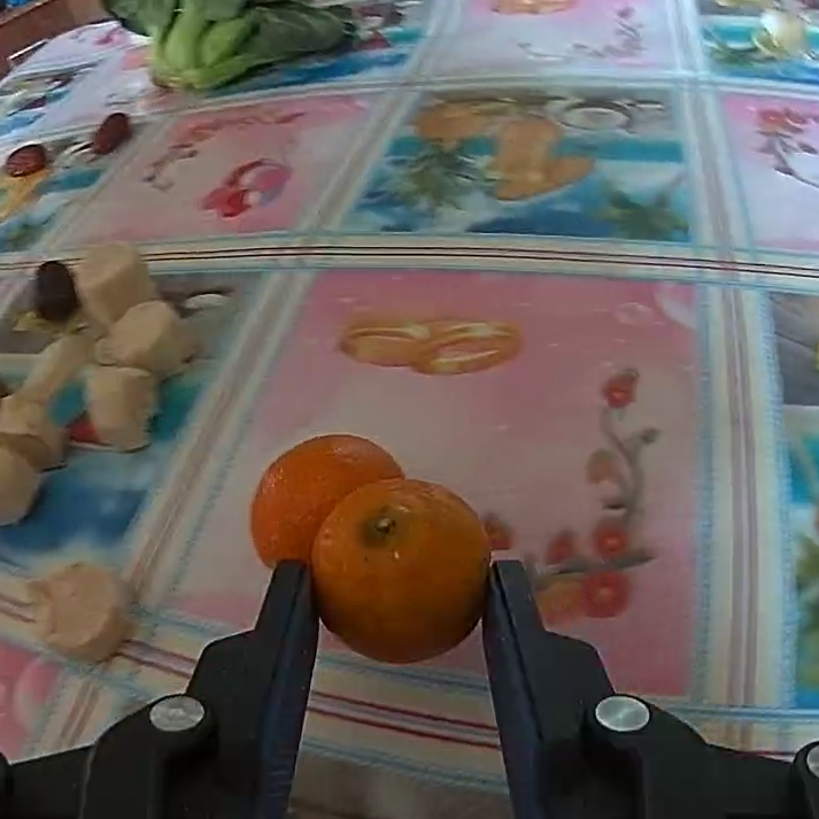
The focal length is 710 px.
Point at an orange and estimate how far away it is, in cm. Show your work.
Position in the image: (326, 468)
Opposite edges: (254, 543), (368, 440)
Span in pixels = √((368 − 254)² + (543 − 440)²) = 154 px
True span ≈ 3.1 cm
Distance from the camera = focal length × true span / span in pixels = 710 × 3.1 / 154 = 14.3 cm
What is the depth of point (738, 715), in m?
0.120
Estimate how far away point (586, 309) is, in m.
0.204
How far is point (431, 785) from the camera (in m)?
0.125
